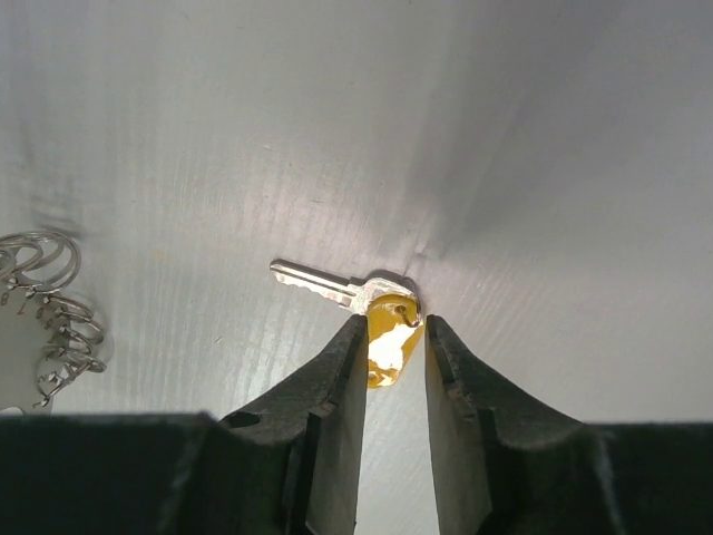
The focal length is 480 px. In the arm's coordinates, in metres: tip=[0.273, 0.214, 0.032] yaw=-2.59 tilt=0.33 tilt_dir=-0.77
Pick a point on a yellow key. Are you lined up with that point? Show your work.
Yellow key: pixel (394, 334)
Going straight down, the gripper lands at: (401, 276)
Error right in the picture ≈ -0.002 m
Error up in the picture ≈ -0.024 m
Picture right, in the arm's axes = (cos(yaw), sin(yaw)) = (cos(-2.59), sin(-2.59)) = (-0.852, -0.524)
Picture up, in the arm's axes = (-sin(yaw), cos(yaw)) = (0.524, -0.852)
Move = error right × picture right + error up × picture up = -0.002 × (-0.852, -0.524) + (-0.024) × (0.524, -0.852) = (-0.011, 0.021) m
Goal = tip + move = (0.273, 0.214) + (-0.011, 0.021) = (0.262, 0.235) m
Distance to move = √((-0.011)² + 0.021²) = 0.024 m
Lined up (within 0.02 m)? 0.024 ≥ 0.02, so no
